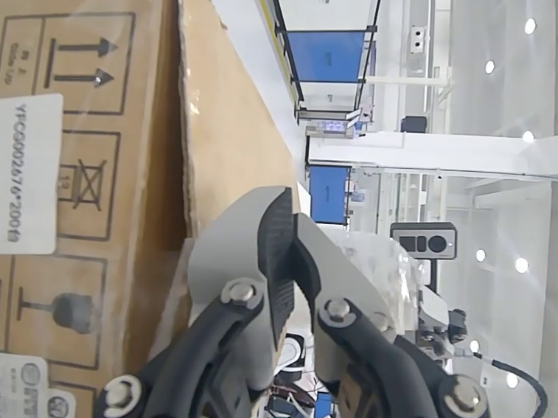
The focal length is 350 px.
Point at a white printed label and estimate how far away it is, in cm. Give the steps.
Pixel: (21, 136)
Endpoints: (15, 253), (23, 97)
Apparent size = sqrt((23 - 15)**2 + (253 - 97)**2) = 156 px
Physical size ~ 5.1 cm
Distance = focal length * physical size / apparent size = 350 * 5.1 / 156 = 11.4 cm
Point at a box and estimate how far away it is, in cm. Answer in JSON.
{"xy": [169, 131], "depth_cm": 11.4}
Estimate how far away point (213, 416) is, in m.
0.076
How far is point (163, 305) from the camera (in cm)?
11.3
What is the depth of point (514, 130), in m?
5.238
